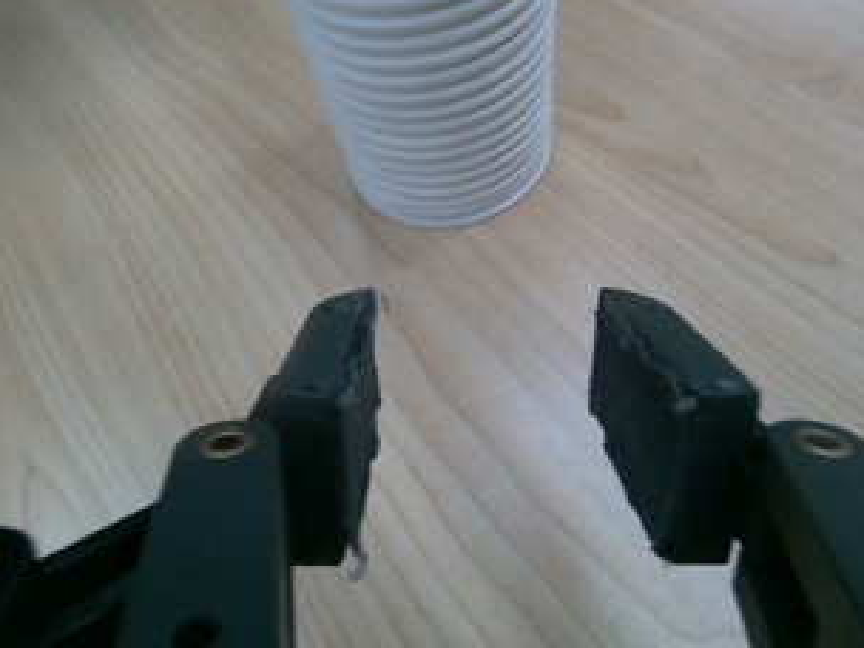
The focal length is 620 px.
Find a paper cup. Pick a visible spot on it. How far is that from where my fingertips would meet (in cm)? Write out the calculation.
Where the fingertips would meet: pixel (484, 354), depth ≈ 11.2 cm
Paper cup: pixel (427, 41), depth ≈ 14.3 cm
Forward = object depth - fingertip depth = 14.3 - 11.2 = 3.1 cm
Right of the fingertips ≈ -1.1 cm
Down from the fingertips ≈ -7.0 cm
Total distance = √(forward² + right² + down²) = √(3.1² + (-1.1)² + (-7.0)²) = 7.7 cm
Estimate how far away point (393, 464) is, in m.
0.166
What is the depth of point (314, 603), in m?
0.152
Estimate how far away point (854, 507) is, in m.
0.060
